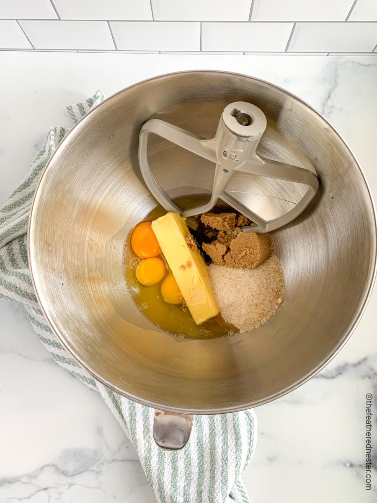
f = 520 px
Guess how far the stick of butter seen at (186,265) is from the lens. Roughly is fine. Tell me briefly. I'd say 51 cm.
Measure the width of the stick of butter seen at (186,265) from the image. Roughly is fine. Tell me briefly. About 3 cm across.
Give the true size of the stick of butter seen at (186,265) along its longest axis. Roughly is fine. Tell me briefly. It's 11 cm long.
